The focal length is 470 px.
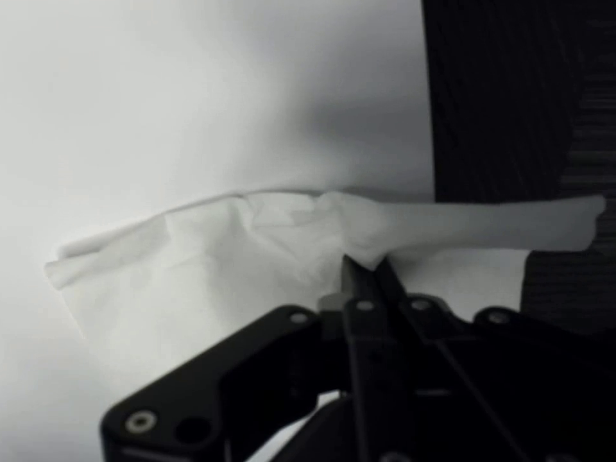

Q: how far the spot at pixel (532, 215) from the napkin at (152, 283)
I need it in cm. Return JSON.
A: {"result_cm": 13.6}
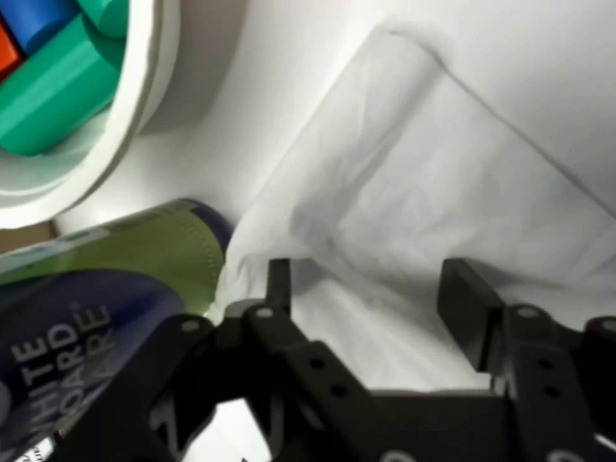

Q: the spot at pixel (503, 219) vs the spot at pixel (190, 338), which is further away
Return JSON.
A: {"result": "spot at pixel (503, 219)"}
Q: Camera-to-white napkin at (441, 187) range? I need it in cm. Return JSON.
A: {"result_cm": 16.5}
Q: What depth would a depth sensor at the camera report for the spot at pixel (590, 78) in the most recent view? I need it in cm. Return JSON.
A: {"result_cm": 15.1}
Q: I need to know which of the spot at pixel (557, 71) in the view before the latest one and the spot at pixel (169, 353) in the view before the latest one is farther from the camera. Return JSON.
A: {"result": "spot at pixel (557, 71) in the view before the latest one"}
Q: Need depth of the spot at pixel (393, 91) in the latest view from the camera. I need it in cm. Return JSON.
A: {"result_cm": 16.1}
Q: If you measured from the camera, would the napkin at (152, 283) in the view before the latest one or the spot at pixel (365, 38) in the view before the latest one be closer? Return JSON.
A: {"result": "spot at pixel (365, 38) in the view before the latest one"}
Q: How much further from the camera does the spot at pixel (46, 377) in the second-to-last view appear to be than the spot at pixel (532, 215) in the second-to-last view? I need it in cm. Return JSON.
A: {"result_cm": 3.1}
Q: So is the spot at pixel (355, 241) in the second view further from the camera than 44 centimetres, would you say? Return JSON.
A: {"result": false}
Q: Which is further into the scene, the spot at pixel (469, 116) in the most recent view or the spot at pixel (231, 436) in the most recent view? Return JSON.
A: {"result": "spot at pixel (231, 436) in the most recent view"}
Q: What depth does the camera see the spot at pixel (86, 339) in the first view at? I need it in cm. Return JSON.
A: {"result_cm": 18.2}
